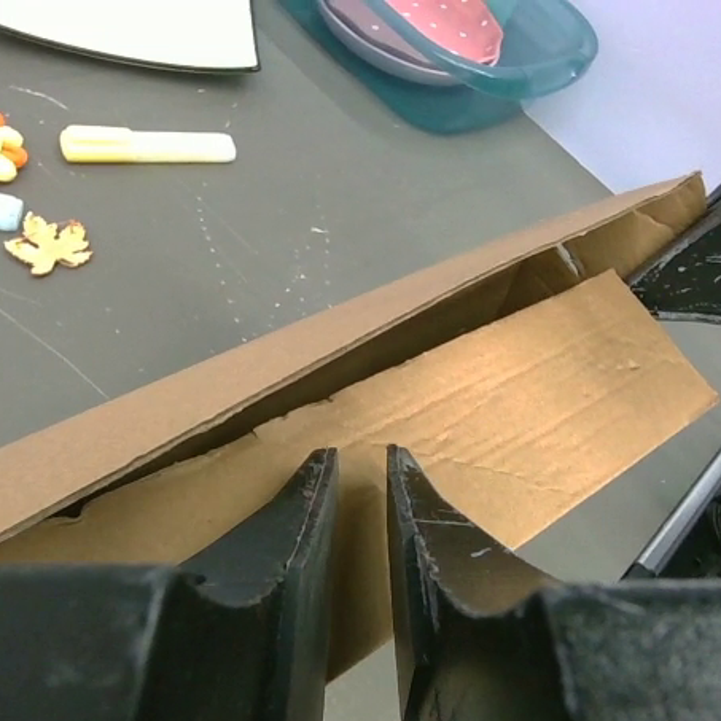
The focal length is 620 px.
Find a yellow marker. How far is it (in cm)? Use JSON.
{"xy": [83, 142], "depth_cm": 41.1}
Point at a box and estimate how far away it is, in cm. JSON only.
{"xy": [511, 362], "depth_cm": 19.2}
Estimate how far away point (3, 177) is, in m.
0.382
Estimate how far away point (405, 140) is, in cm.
55.3
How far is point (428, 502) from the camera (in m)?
0.107
